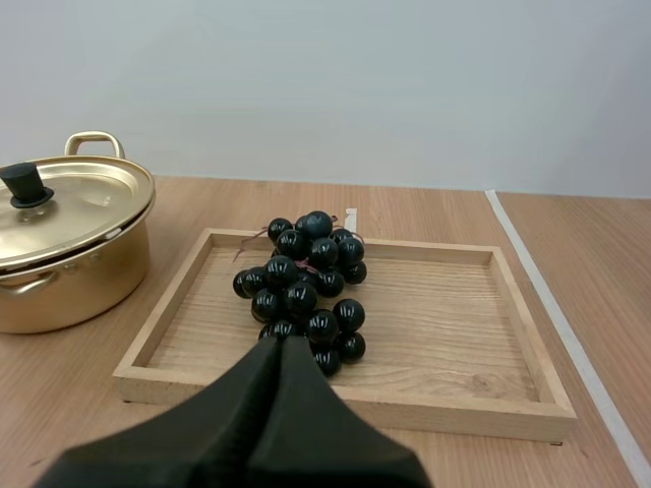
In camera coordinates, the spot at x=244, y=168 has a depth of 18.9 inches.
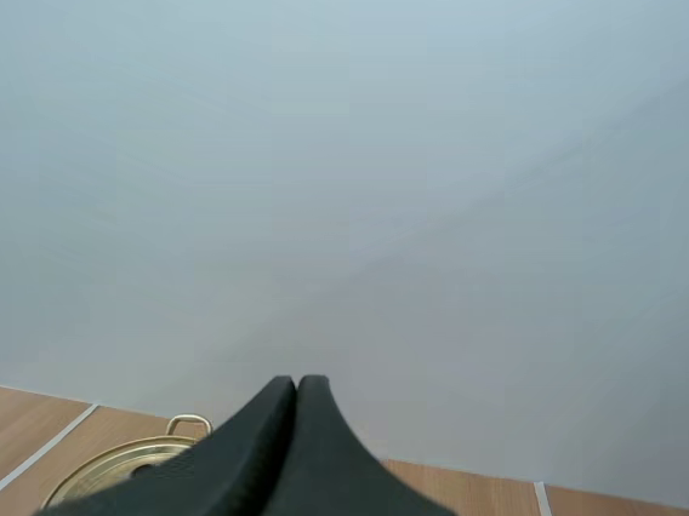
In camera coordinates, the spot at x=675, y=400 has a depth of 19.8 inches.
